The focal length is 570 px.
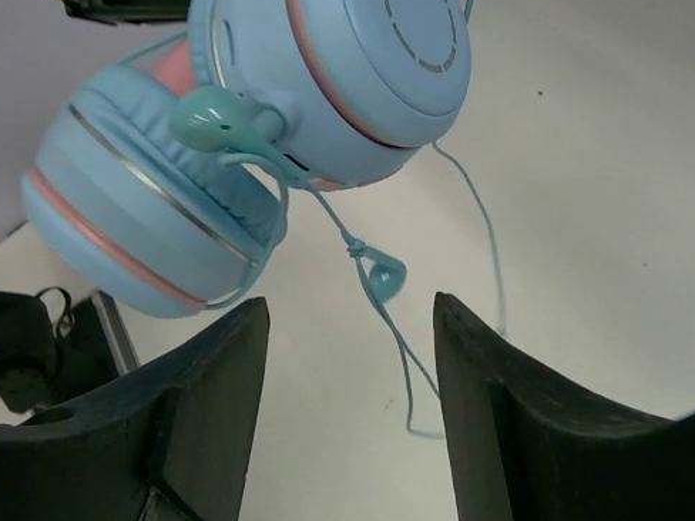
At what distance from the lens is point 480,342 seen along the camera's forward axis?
0.11 m

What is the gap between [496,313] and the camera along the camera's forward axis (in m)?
0.46

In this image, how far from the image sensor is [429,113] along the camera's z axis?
14.2 cm

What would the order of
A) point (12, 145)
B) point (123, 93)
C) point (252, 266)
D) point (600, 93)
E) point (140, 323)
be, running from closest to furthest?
point (123, 93)
point (252, 266)
point (600, 93)
point (140, 323)
point (12, 145)

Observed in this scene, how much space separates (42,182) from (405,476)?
1.173ft

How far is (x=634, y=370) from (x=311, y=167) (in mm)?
355

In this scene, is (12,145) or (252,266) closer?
(252,266)

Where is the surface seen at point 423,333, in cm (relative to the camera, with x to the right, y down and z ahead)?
(6.5, 6.2, 48.1)

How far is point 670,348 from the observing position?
15.80 inches

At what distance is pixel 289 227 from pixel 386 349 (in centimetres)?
17.7

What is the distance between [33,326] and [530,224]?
44.4cm

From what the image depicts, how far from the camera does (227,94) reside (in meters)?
0.13

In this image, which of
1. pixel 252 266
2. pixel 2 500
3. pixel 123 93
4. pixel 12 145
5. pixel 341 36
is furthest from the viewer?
pixel 12 145

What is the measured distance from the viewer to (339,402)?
48.3 cm

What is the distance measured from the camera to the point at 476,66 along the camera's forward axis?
58.7 cm

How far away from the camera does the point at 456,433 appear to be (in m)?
0.11

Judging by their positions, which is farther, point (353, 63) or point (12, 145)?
point (12, 145)

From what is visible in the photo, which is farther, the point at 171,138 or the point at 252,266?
the point at 252,266

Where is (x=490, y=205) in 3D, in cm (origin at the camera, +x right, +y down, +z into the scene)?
(13.1, -5.0, 50.8)

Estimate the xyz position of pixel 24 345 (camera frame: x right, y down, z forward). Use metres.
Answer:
(-0.271, 0.071, 0.485)

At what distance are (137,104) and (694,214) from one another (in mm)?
438

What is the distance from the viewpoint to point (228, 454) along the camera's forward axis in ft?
0.35

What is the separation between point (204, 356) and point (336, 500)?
0.39 meters
